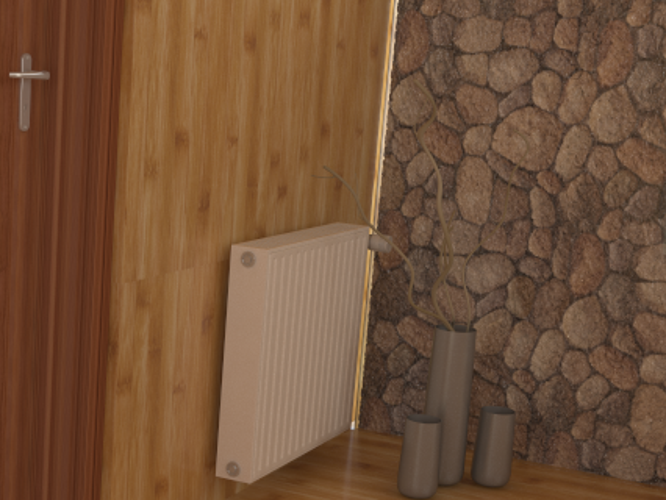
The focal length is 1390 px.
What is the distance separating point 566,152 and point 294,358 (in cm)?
107

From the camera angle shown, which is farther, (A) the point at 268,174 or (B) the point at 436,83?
(B) the point at 436,83

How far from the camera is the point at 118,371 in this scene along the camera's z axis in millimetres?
3039

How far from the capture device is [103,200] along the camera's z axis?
2950 mm

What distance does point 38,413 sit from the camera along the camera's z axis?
300 centimetres

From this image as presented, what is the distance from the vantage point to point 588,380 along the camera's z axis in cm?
415

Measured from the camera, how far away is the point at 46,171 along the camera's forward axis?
2.93 m

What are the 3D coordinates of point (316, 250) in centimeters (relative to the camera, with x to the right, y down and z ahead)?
(-4, 0, 367)

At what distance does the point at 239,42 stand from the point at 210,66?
156 mm

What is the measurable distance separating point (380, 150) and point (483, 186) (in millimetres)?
342

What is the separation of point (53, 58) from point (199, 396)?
37.9 inches

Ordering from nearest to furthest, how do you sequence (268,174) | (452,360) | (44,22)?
(44,22)
(268,174)
(452,360)

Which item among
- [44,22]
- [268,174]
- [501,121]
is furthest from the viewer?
[501,121]

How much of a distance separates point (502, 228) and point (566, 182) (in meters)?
0.23

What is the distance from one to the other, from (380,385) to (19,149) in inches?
73.2

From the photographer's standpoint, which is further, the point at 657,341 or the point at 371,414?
the point at 371,414

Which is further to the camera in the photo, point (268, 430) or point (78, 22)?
point (268, 430)

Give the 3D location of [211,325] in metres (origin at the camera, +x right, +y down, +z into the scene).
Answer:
(-0.30, 0.19, 3.44)

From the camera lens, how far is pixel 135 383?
3.12 metres

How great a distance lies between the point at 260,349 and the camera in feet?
11.3

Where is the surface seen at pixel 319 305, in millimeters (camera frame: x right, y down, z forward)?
(-36, 150, 3741)

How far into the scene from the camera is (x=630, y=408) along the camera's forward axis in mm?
4115

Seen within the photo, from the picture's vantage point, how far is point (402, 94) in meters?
4.29
